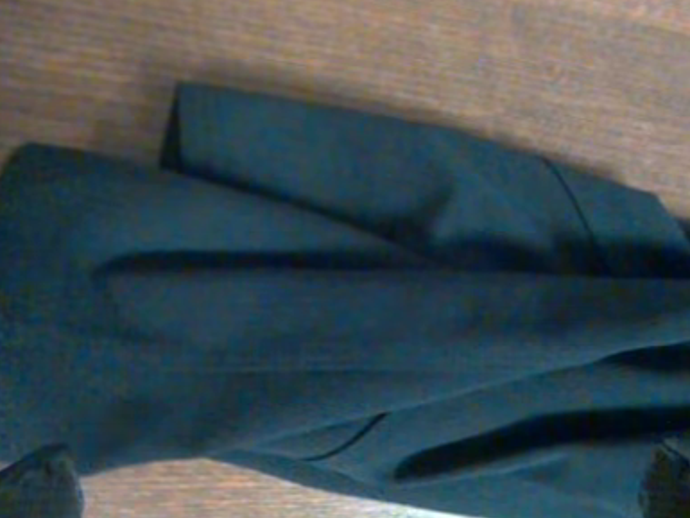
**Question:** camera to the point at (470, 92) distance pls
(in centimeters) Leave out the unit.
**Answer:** 21.0

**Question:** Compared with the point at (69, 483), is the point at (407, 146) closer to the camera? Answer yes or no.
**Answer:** no

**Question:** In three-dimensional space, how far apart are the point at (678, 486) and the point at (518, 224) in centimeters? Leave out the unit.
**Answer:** 12.7

